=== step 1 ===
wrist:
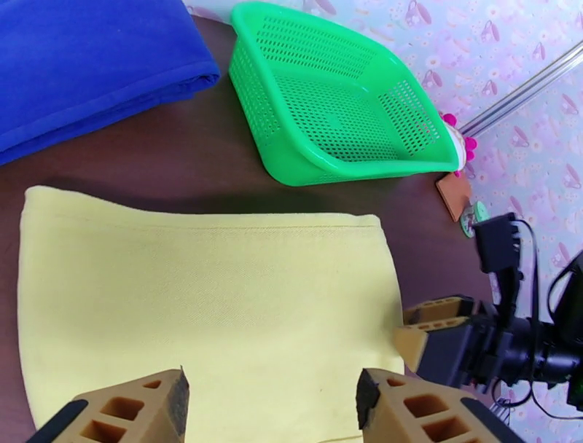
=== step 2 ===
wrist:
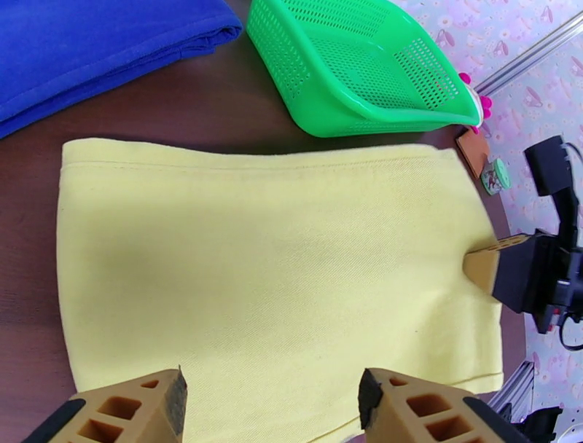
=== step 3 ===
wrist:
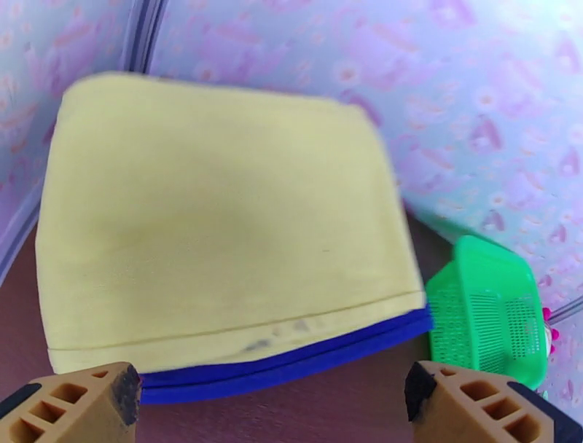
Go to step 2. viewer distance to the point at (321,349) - 23.3cm
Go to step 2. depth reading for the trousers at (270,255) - 24.1cm
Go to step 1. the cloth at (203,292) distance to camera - 24.5cm
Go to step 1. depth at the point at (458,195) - 56.7cm
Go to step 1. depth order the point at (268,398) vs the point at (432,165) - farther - the point at (432,165)
